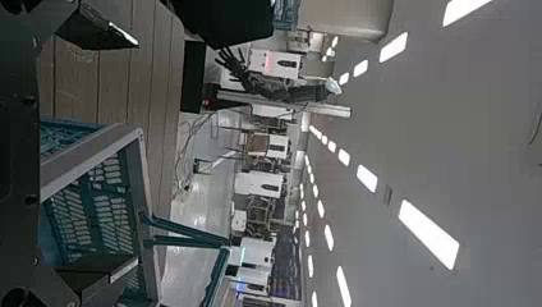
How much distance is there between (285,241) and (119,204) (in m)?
6.975

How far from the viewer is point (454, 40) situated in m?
2.995

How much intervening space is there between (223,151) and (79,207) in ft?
14.235

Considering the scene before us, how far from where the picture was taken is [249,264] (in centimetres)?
647.6

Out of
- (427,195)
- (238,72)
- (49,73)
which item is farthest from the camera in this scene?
(427,195)

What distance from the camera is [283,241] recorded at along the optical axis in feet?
22.959

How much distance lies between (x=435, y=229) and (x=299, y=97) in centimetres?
195.3

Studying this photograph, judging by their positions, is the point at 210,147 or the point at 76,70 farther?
the point at 210,147

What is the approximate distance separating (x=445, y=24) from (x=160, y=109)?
144.97 inches

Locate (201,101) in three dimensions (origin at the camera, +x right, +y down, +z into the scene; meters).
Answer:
(-0.581, -0.449, 2.256)

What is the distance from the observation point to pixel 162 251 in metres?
0.824

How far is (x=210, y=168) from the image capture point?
11.912ft

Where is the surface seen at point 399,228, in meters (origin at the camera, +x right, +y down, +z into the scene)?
(1.608, 0.911, 3.509)

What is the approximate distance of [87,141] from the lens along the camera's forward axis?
0.259m

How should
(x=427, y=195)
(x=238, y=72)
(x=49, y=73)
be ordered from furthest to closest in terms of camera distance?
(x=427, y=195) → (x=238, y=72) → (x=49, y=73)

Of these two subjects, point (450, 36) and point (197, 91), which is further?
point (450, 36)

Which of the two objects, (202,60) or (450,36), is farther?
(450,36)

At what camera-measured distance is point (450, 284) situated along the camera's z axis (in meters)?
2.465

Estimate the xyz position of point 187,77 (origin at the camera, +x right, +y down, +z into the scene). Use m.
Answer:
(-0.684, -0.636, 2.215)

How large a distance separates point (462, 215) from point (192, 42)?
275.1cm

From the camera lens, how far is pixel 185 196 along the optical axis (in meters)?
3.252

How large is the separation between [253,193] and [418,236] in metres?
3.854

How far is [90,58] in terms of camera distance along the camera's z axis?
0.428 metres
